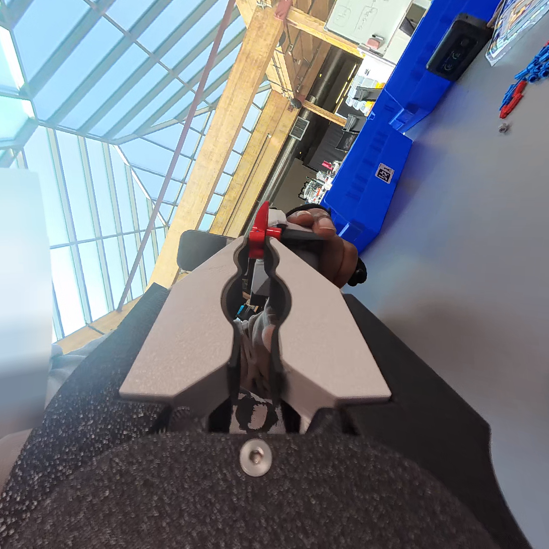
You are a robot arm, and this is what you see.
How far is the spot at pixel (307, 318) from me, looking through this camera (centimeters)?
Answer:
9 centimeters
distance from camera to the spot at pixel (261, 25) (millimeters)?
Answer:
4741 millimeters
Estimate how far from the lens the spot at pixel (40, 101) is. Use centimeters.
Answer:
390 centimeters
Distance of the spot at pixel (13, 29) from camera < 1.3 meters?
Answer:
No
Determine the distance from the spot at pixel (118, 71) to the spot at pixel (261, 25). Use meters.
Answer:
2.66 meters
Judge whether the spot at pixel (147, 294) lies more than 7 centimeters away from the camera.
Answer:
Yes
